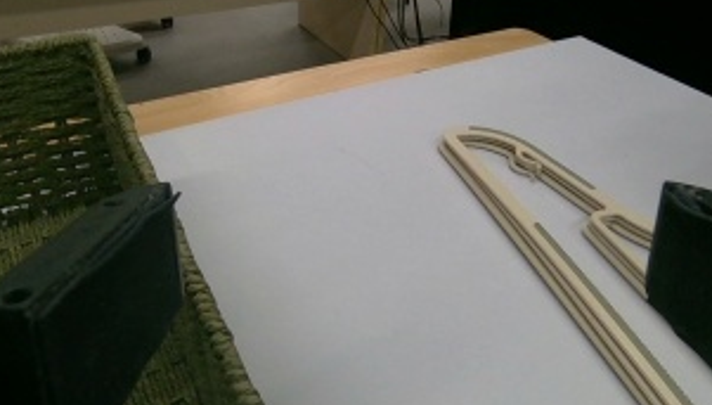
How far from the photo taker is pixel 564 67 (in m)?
0.612

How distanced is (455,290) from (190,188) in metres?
0.209

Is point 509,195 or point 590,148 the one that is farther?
point 590,148

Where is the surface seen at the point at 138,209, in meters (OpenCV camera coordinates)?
(-0.035, 0.001, 0.082)

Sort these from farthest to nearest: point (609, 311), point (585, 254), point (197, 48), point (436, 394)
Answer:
point (197, 48)
point (585, 254)
point (609, 311)
point (436, 394)

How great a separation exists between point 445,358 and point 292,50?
1845 mm

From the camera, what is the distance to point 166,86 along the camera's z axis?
170.7 centimetres

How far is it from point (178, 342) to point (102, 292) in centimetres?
22.5

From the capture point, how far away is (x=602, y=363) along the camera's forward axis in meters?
0.297

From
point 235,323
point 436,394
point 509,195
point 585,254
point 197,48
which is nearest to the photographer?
point 436,394

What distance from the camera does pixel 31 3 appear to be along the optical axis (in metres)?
1.208

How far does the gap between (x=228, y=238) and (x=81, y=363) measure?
0.292 m

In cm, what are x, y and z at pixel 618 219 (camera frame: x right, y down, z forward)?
(19.9, 1.2, 38.8)

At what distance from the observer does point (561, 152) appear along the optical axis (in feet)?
1.533

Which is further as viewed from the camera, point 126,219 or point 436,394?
point 436,394

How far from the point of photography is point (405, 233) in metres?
0.370

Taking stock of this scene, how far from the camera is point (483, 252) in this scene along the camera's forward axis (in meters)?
0.361

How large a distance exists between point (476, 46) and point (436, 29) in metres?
1.423

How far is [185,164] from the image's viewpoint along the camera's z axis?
413 millimetres

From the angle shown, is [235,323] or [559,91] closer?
[235,323]

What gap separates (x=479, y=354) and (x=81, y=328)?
0.864 ft

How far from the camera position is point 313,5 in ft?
6.738

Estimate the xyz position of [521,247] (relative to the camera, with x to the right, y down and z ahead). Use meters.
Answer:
(0.117, 0.031, 0.364)
